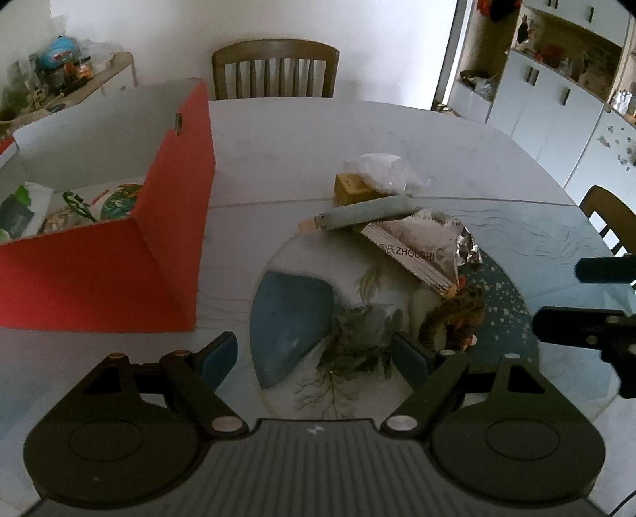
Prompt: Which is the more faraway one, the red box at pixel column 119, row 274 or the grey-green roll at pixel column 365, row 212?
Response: grey-green roll

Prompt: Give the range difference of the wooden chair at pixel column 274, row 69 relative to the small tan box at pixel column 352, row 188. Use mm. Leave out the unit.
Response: 655

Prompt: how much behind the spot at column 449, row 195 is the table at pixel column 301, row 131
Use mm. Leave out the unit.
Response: 63

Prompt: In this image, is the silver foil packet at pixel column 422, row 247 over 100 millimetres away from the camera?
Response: Yes.

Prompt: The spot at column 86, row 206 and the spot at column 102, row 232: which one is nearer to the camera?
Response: spot at column 102, row 232

